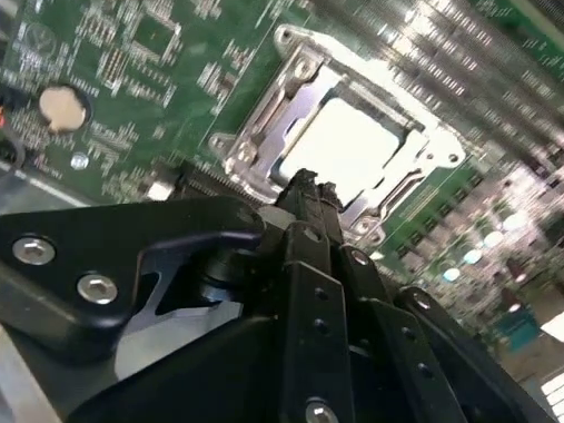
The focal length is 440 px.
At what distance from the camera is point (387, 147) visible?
0.20m

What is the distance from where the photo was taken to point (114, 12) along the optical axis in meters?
0.18

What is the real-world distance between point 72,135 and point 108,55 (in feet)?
0.14

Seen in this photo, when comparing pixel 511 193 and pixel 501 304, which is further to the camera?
pixel 501 304

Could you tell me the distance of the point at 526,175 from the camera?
0.21 meters

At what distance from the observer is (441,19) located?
174 millimetres

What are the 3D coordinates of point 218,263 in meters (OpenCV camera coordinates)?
(-0.015, 0.012, 0.104)

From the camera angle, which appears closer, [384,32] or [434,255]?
[384,32]

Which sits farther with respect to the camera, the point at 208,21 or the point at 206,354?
the point at 208,21

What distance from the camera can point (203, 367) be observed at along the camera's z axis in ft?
0.23

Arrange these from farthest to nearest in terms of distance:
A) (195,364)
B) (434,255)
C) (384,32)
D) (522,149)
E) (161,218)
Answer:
(434,255)
(522,149)
(384,32)
(161,218)
(195,364)

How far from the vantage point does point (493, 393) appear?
92mm

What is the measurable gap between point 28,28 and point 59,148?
54 mm

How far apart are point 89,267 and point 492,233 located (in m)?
0.20

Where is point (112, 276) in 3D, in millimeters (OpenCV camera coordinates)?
(-28, 11, 73)

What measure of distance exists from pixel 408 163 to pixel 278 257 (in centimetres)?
11.4

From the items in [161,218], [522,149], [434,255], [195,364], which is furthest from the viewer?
[434,255]

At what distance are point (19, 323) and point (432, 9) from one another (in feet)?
0.57

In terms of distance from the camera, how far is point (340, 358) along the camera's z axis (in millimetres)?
75

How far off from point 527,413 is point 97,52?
0.19 m

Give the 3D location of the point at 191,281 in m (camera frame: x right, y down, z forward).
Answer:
(-0.021, 0.017, 0.104)

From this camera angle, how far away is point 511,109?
19.2 centimetres

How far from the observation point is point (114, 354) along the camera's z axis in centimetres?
7.1
